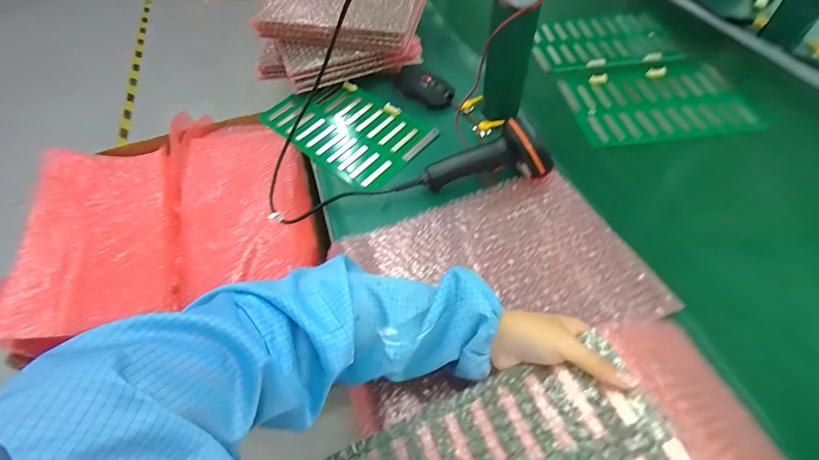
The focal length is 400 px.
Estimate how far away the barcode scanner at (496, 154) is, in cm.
56.9
